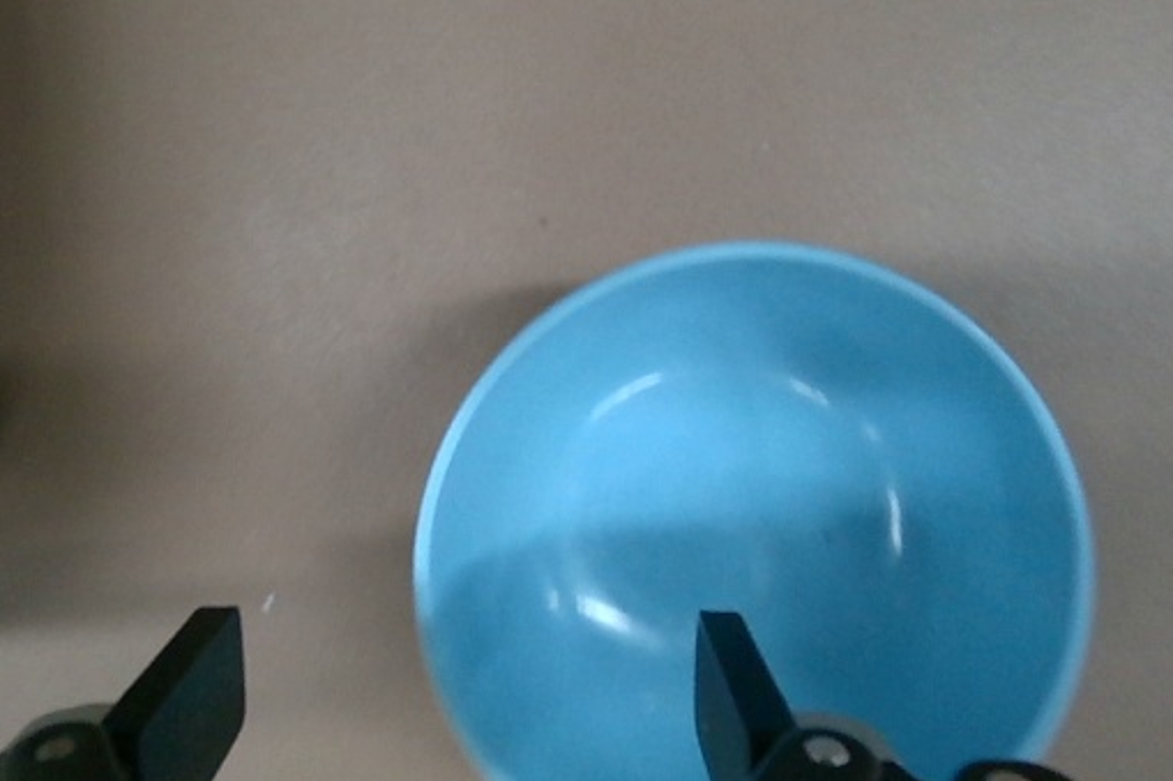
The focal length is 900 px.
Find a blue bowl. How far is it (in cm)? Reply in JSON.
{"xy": [770, 431], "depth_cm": 22.2}
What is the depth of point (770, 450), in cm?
22.2
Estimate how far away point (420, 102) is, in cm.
22.9
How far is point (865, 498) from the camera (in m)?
0.218
